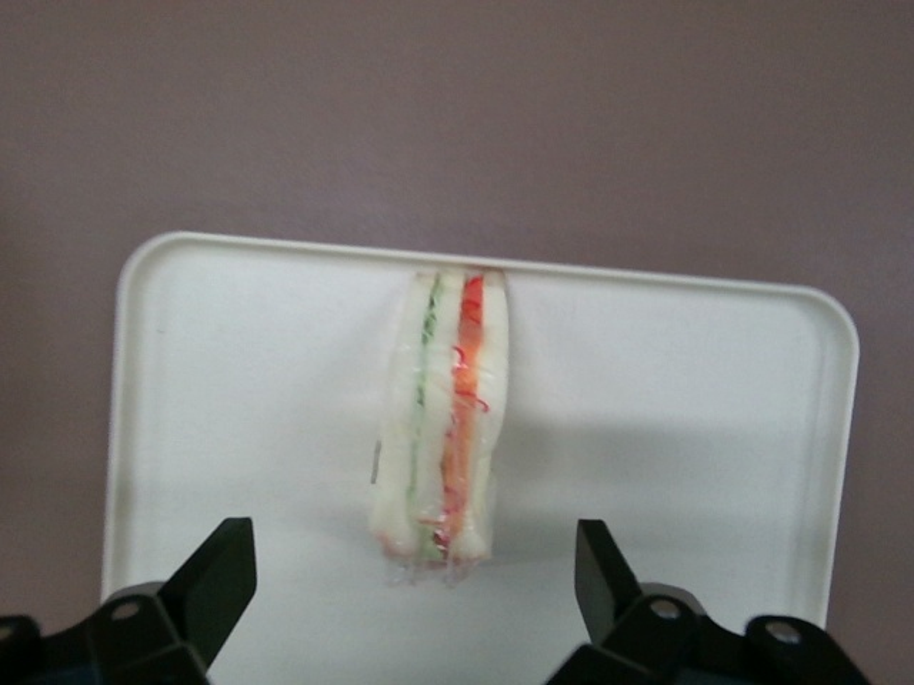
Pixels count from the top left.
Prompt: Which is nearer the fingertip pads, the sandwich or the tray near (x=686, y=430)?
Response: Nearer: the sandwich

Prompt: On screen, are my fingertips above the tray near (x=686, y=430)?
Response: No

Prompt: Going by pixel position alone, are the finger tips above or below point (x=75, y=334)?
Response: Below

